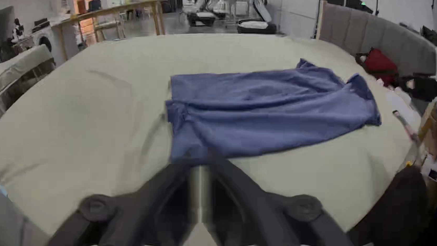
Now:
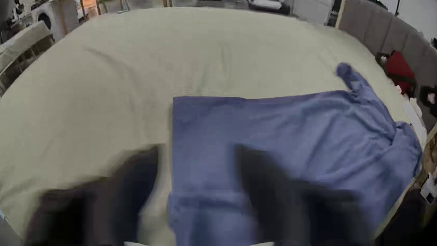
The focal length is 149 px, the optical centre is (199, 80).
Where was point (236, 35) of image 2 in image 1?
[212, 55]
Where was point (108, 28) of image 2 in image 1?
[107, 54]
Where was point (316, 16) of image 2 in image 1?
[302, 31]
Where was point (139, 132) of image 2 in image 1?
[130, 122]
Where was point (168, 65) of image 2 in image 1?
[154, 80]
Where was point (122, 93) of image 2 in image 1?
[120, 99]
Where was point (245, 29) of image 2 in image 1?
[221, 50]
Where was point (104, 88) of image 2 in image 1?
[106, 97]
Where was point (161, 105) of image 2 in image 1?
[147, 105]
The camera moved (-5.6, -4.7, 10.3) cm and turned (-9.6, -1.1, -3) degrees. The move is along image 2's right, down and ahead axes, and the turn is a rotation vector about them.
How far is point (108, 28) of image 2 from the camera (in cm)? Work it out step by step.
Match in image 1: (107, 54)
Lens distortion: too large to triangulate
Depth ≈ 60.5 cm
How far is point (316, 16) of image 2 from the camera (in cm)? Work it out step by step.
Match in image 1: (302, 31)
Lens distortion: too large to triangulate
Depth ≈ 206.5 cm
